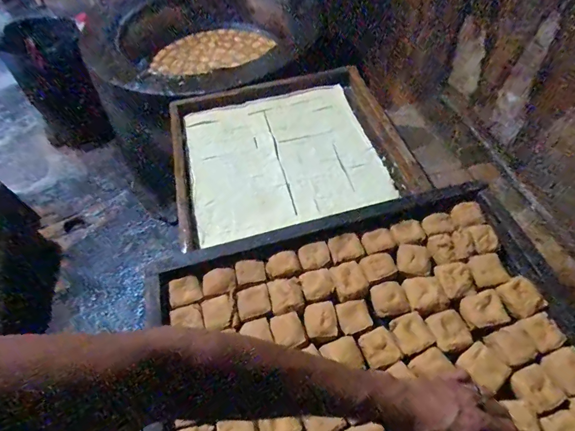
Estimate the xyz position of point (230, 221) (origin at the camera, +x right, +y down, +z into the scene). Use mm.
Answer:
(-138, 14, 837)

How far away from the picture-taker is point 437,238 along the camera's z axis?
57.3cm

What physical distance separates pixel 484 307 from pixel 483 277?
0.152ft

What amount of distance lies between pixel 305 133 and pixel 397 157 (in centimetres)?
26.4

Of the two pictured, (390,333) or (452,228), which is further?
(452,228)

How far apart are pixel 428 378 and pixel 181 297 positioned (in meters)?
0.37

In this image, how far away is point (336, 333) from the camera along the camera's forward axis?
497 mm

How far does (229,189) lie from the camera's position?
35.16 inches

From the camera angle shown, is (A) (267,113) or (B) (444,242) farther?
(A) (267,113)

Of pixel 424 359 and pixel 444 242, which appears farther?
pixel 444 242

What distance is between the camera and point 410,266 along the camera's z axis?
21.41 inches

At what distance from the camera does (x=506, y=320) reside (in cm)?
50.0

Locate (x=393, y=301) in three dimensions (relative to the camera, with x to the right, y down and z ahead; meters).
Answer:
(0.156, 0.126, 0.515)

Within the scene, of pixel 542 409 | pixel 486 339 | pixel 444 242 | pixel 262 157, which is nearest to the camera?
pixel 542 409

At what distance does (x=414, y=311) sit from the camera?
1.669ft

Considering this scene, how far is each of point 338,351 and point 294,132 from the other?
673mm

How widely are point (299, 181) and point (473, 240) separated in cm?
46.1

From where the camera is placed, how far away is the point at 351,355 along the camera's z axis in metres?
0.48

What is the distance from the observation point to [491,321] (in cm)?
50.0

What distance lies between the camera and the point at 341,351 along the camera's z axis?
485 millimetres

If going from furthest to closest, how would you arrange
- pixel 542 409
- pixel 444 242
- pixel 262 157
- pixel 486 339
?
pixel 262 157
pixel 444 242
pixel 486 339
pixel 542 409

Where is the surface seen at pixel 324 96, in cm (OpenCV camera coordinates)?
(10.9, -35.4, 103.4)

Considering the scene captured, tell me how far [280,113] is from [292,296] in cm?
65.2
